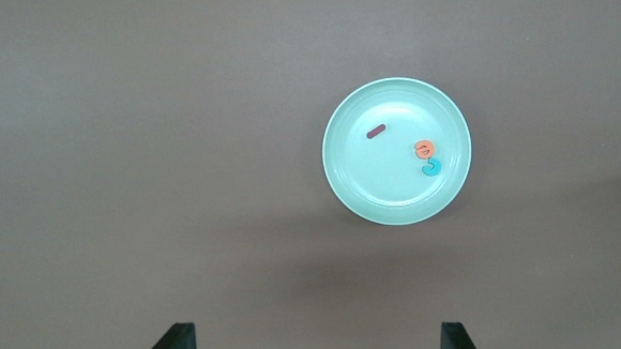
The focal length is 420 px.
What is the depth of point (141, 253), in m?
0.610
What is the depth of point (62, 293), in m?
0.622
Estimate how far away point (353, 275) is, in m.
0.603
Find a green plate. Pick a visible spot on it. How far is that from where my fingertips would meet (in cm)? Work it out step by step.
Where the fingertips would meet: pixel (319, 331), depth ~ 16.4 cm
Green plate: pixel (379, 176), depth ~ 57.5 cm
Ahead = object depth - fingertip depth = 57.5 - 16.4 = 41.1 cm
Right of the fingertips ~ 5.7 cm
Down from the fingertips ~ -6.1 cm
Distance = sqrt(ahead**2 + right**2 + down**2) = sqrt(41.1**2 + 5.7**2 + (-6.1)**2) = 41.9 cm
